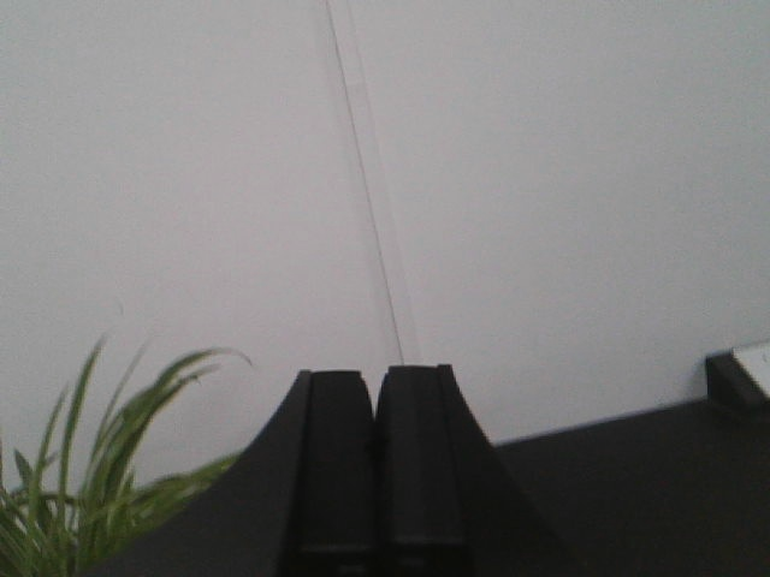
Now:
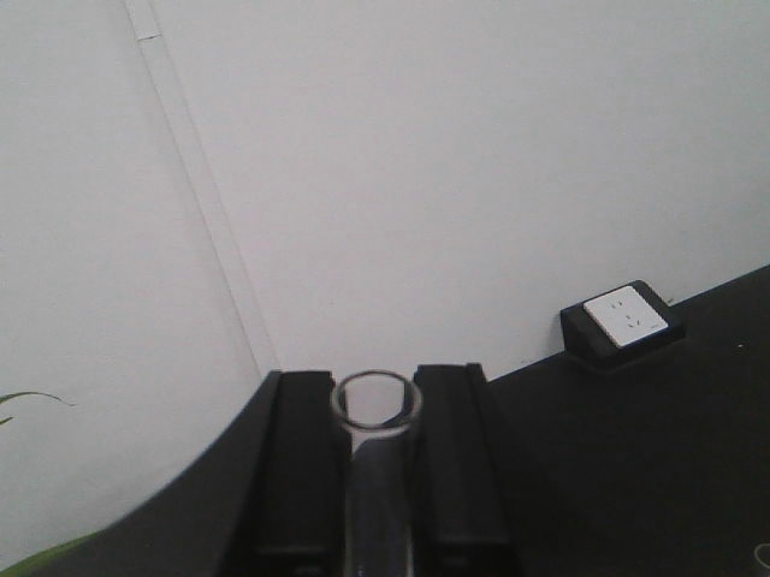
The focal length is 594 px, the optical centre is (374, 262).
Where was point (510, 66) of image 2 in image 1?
[674, 112]
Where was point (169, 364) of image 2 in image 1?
[330, 348]
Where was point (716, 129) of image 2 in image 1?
out of view
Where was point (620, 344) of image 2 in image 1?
[767, 395]
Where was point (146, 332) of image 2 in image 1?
[316, 316]
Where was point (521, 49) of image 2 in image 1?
[686, 97]
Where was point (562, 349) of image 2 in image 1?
[705, 396]
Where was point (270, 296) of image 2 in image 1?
[422, 300]
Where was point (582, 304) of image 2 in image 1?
[731, 352]
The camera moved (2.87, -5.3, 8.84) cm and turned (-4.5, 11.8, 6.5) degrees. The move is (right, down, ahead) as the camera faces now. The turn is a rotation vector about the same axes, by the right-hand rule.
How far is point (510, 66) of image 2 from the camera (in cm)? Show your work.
In image 1: (674, 112)
Lens distortion: small
Corrected for the turn = (674, 112) rotated by (4.5, -11.8, -6.5) degrees = (519, 50)
Shift in y = 50 - 66 = -16 px
Pixels from centre = 50 - 262 = -212 px
Depth = (focal length * move down - pixels from centre * move ahead) / shift = (594 * (-5.3) - (-212) * 8.84) / (-16) = (-3148.2 - (-1874.08)) / (-16) = -1274.12 / (-16) = 79.6 cm
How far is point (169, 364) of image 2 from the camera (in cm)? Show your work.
In image 1: (330, 348)
Lens distortion: small
Corrected for the turn = (330, 348) rotated by (4.5, -11.8, -6.5) degrees = (212, 315)
Shift in y = 315 - 364 = -49 px
Pixels from centre = 315 - 262 = 53 px
Depth = (focal length * move down - pixels from centre * move ahead) / shift = (594 * (-5.3) - 53 * 8.84) / (-49) = (-3148.2 - 468.52) / (-49) = -3616.72 / (-49) = 73.8 cm
